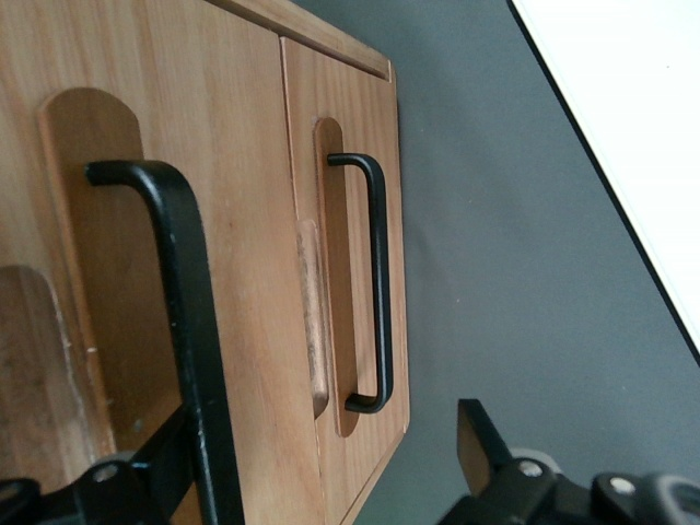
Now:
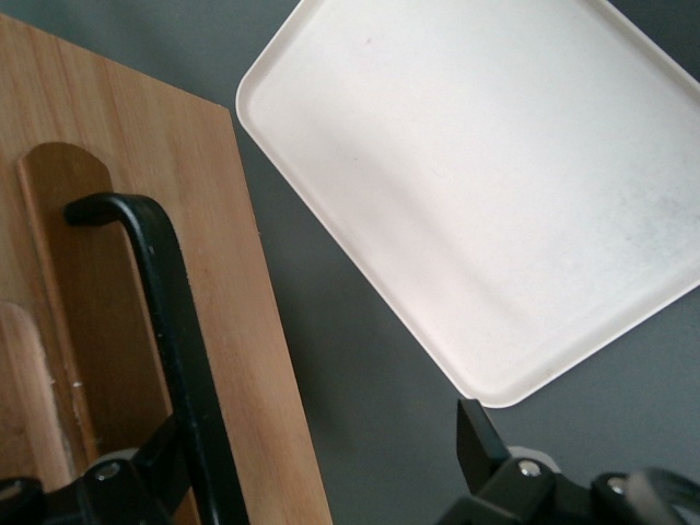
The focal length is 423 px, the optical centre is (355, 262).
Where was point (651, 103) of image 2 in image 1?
out of view
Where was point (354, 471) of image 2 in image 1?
[524, 432]
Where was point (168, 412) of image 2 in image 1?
moved
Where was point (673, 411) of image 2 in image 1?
out of view
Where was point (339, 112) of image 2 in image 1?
out of view
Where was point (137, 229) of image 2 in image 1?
moved
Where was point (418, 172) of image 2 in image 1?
out of view
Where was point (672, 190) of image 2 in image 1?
out of view
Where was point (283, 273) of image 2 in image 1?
[503, 198]
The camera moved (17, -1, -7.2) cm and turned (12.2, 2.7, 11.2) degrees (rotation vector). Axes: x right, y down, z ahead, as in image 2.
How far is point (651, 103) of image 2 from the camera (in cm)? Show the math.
Same point in image 1: out of view, so can't triangulate
Estimated depth ~ 29.5 cm
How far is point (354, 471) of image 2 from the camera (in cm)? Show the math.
Same point in image 1: (524, 432)
Lens distortion: small
Corrected for the turn = (524, 432) rotated by (-12.2, -2.7, -11.2) degrees = (560, 503)
Disparity in x = 560 - 354 = 206 px
Pixels from centre = 560 - 355 = 205 px
Depth = (focal length * move right - pixels from centre * move ahead) / disparity = (423 * 17 - 205 * (-7.2)) / 206 = (7191 - (-1476)) / 206 = 8667 / 206 = 42.1 cm
